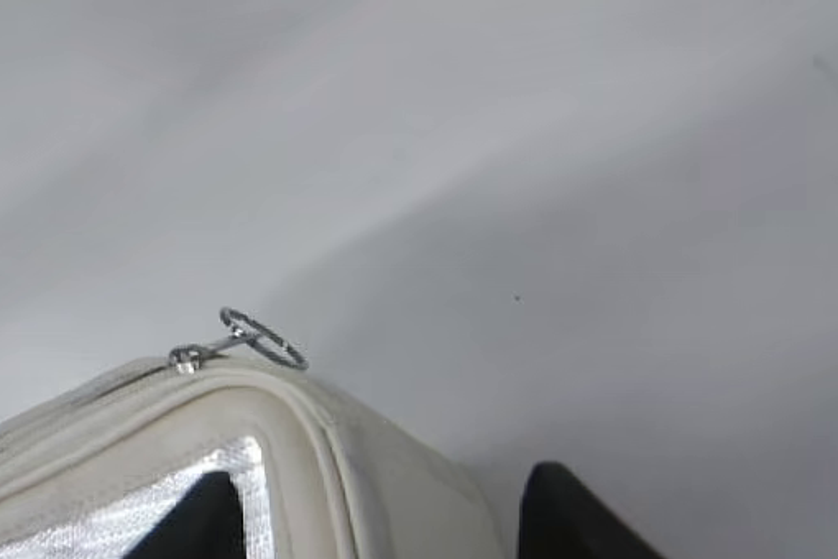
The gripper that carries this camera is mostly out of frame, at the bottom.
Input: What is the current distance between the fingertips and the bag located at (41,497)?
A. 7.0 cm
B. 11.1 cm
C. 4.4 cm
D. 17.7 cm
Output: B
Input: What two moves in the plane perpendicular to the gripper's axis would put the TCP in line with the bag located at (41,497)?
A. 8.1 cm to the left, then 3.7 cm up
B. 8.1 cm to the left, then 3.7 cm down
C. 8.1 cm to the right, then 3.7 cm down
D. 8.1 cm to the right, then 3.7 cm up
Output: B
